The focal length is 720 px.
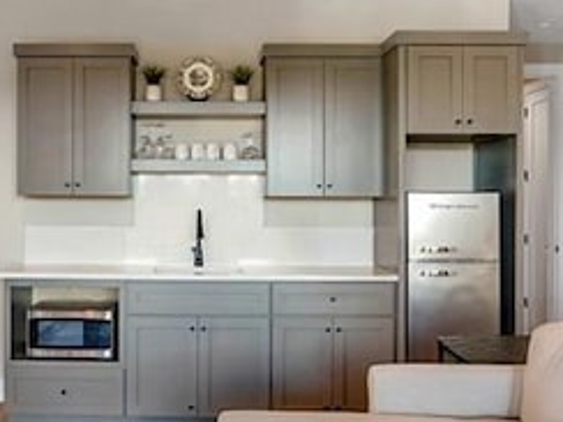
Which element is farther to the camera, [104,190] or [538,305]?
[538,305]

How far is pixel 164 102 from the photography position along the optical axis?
4571mm

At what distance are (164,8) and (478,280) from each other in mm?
2710

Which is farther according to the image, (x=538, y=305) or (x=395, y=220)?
(x=538, y=305)

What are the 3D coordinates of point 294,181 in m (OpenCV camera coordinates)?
(0.07, -0.20, 4.67)

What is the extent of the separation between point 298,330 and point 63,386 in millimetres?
1452

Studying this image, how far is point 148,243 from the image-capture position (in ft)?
15.9

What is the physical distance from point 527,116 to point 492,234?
2.87m

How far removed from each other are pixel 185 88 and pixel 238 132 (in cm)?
48

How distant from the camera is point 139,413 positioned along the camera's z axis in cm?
428

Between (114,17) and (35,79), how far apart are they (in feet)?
2.41

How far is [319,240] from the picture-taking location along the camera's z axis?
4.94 m

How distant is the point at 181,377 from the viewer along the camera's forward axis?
14.0 feet

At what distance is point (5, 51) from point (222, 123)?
5.15ft

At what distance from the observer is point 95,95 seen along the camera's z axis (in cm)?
449

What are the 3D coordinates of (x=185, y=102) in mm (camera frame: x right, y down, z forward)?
(-628, -703, 4581)

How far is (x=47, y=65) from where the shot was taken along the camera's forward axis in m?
4.47

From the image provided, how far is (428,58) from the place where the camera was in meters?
4.45

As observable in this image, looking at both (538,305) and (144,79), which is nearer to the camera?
(144,79)

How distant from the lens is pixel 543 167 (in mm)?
6695

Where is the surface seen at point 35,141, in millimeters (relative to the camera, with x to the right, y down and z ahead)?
(-1582, -446, 4481)
